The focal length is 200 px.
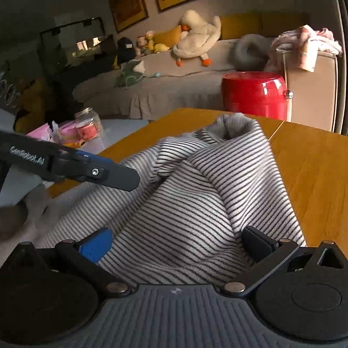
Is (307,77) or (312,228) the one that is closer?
(312,228)

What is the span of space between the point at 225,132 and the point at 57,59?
9.865ft

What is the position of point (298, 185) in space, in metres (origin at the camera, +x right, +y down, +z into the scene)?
(0.137, 0.012, 0.188)

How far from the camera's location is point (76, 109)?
2211 millimetres

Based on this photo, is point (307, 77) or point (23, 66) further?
point (23, 66)

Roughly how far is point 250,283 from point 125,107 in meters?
1.713

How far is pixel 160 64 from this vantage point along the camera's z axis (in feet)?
6.015

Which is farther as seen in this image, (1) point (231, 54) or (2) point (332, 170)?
(1) point (231, 54)

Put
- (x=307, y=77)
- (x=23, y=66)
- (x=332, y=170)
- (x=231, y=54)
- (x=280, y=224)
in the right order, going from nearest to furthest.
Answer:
(x=280, y=224) < (x=332, y=170) < (x=307, y=77) < (x=231, y=54) < (x=23, y=66)

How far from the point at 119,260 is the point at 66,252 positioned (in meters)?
0.076

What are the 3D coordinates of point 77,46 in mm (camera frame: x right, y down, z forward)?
(-1404, -1866, 2217)

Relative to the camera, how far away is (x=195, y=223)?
0.478ft

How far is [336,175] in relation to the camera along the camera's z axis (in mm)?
181

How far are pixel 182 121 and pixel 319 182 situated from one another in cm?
29.9

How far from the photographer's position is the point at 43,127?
85.9 cm

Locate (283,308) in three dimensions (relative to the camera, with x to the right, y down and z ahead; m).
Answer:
(0.032, 0.039, 0.042)

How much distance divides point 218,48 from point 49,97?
2.193 meters

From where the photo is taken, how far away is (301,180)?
0.193m

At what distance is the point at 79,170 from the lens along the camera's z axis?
12.2 cm

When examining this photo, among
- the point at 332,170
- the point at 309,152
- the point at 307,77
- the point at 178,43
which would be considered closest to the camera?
the point at 332,170

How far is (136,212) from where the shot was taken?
0.176m

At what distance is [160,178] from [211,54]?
63.32 inches

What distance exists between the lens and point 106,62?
235.7 centimetres
